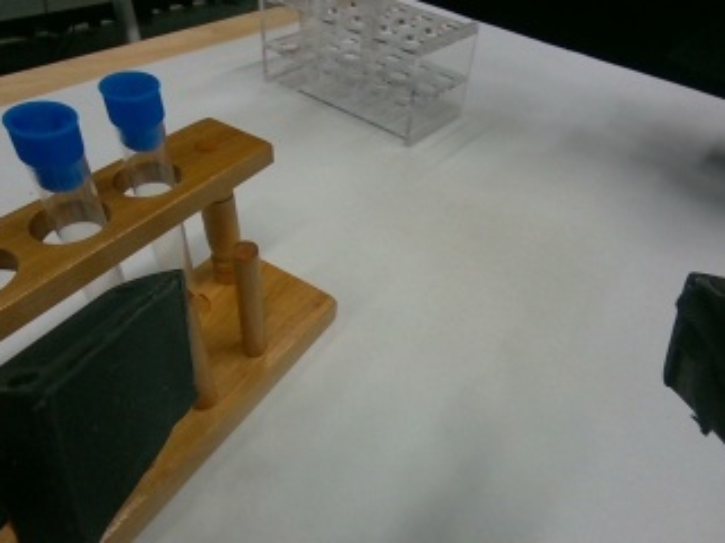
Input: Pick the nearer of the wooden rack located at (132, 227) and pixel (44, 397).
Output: pixel (44, 397)
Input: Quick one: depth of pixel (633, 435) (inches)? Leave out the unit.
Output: 8.1
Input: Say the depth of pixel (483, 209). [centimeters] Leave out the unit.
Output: 32.0
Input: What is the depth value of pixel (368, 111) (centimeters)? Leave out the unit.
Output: 39.8
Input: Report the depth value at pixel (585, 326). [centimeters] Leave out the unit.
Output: 25.1
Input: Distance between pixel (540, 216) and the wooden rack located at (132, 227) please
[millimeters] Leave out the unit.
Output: 250
